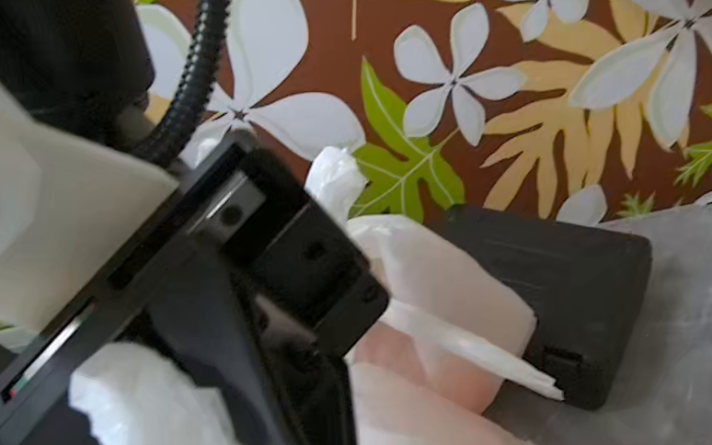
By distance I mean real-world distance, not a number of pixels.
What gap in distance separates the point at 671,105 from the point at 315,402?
0.706 metres

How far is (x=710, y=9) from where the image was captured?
681 millimetres

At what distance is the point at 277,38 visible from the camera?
656 millimetres

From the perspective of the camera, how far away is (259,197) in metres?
0.178

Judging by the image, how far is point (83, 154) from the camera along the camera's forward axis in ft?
0.478

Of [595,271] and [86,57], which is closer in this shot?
[86,57]

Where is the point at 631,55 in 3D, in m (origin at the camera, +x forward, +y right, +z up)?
(0.700, 0.316, 0.173)

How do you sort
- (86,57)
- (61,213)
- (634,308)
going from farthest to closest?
1. (634,308)
2. (86,57)
3. (61,213)

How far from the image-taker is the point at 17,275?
152 mm

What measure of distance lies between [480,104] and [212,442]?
0.625 meters

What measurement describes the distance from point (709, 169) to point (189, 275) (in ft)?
2.658

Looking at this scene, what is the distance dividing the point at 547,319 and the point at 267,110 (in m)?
0.357

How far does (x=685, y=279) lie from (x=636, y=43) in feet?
0.827

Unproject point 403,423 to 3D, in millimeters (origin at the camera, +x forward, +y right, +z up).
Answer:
(347, 29, -109)

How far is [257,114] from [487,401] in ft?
1.226

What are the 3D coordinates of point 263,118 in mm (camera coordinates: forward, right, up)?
(695, -92, 97)

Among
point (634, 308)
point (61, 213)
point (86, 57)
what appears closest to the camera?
point (61, 213)

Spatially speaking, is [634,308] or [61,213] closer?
[61,213]

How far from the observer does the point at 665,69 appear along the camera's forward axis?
712 millimetres

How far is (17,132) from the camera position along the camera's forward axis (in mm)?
127

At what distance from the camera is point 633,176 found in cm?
77.6

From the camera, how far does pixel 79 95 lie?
0.673 feet
